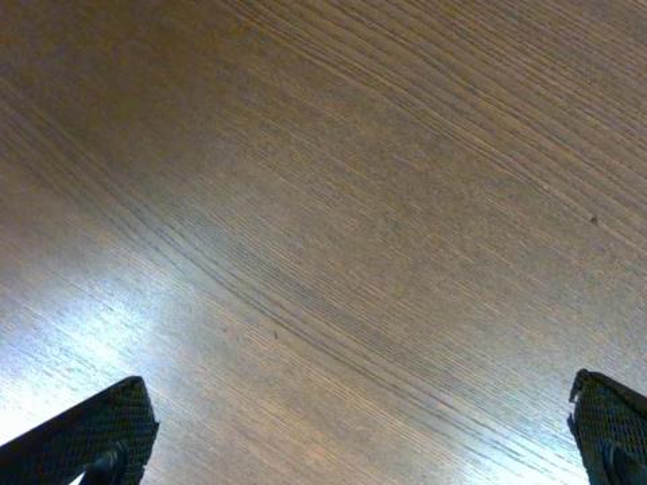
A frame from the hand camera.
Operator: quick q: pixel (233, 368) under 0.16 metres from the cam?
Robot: nope
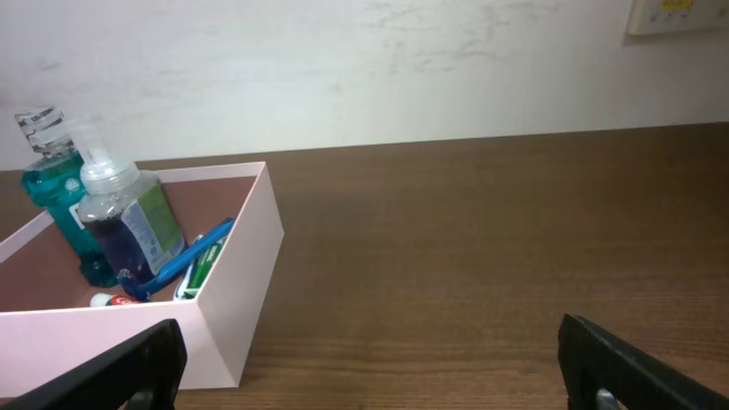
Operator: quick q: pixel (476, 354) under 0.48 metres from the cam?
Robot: yep
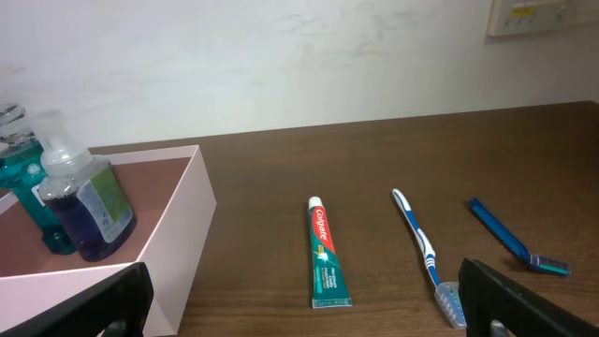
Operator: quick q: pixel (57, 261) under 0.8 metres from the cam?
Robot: yep
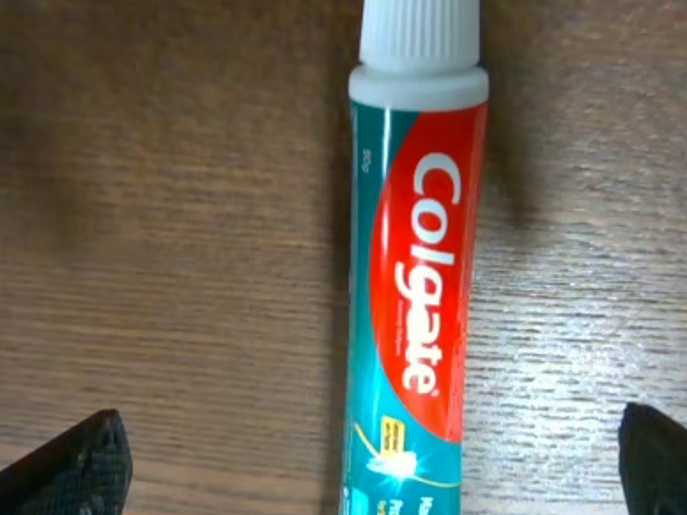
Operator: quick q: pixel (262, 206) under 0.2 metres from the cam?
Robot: yep
